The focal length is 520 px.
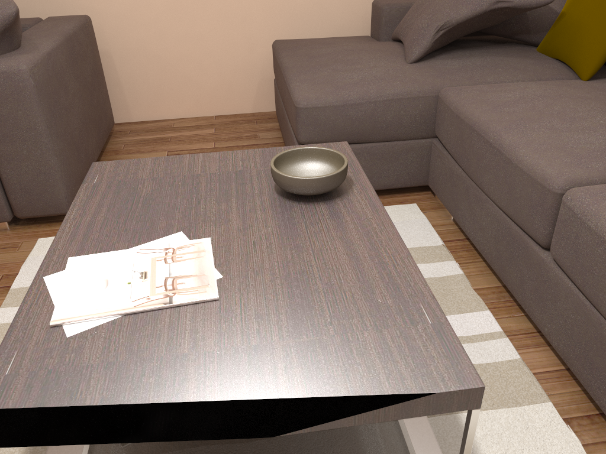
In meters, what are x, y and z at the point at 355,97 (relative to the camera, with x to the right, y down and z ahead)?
(0.23, -0.58, 2.34)

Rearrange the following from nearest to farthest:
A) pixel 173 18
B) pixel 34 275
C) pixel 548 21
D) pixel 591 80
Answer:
1. pixel 34 275
2. pixel 591 80
3. pixel 548 21
4. pixel 173 18

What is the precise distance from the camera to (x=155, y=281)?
1145 millimetres

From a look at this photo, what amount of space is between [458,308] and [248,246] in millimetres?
965

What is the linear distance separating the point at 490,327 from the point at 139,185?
125 cm

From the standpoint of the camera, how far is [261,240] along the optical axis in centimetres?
128

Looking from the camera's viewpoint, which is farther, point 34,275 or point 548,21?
point 548,21

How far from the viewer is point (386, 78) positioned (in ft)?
8.02

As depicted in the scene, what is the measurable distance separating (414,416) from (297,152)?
2.94 feet

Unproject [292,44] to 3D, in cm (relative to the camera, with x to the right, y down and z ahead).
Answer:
(-6, -110, 317)

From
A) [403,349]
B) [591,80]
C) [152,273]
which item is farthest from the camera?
[591,80]

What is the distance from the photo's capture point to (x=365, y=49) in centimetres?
284

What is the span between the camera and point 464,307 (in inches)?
74.4

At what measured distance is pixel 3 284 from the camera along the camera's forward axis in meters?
2.11

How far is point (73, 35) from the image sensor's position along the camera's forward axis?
2768mm

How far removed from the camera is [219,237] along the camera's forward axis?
1301 millimetres

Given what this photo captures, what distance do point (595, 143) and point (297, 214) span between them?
41.1 inches

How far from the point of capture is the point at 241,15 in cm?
347

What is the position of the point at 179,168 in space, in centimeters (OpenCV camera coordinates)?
(-39, -18, 166)

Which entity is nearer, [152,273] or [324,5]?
[152,273]

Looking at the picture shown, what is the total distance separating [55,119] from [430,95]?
1.70 metres

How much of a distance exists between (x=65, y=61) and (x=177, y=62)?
1071mm

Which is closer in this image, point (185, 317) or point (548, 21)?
point (185, 317)
